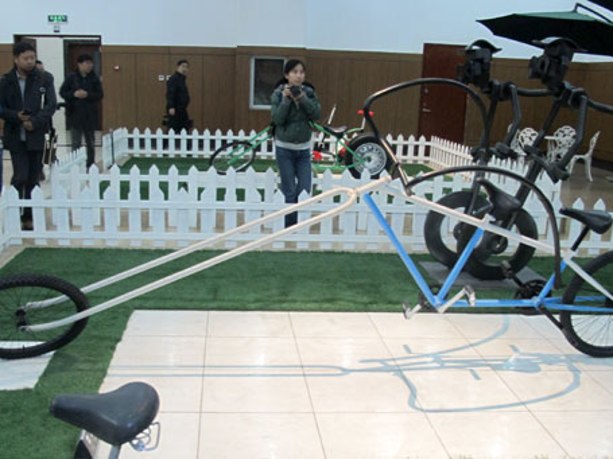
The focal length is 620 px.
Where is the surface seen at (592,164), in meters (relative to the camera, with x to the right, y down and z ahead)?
(6.12, -1.39, 13.74)

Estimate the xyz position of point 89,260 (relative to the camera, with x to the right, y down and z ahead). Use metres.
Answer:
(-1.91, 0.27, 5.42)

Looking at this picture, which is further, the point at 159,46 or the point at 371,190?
the point at 159,46

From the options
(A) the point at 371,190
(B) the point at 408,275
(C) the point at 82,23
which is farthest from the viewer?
(C) the point at 82,23

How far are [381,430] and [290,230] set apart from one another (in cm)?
113

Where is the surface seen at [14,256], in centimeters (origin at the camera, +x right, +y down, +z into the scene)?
(-258, 24, 540)

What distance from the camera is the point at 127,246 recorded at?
19.4 ft

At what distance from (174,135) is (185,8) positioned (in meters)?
3.93

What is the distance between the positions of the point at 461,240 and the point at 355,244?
2.11 meters

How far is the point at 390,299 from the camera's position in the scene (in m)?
4.87

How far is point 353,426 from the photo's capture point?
314 centimetres

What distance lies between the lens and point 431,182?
6859 mm

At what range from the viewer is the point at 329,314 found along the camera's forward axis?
4.55 m

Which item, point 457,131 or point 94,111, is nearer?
point 94,111

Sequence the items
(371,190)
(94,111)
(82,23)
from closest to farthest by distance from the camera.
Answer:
(371,190) → (94,111) → (82,23)

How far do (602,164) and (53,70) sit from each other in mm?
12818

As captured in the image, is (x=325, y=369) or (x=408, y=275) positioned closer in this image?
(x=325, y=369)

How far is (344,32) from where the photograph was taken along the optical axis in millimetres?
14320

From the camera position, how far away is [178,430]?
2996mm

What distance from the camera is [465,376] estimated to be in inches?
147

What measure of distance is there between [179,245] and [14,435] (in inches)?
129

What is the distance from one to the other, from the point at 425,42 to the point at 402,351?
39.2 ft

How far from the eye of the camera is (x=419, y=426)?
10.5 feet
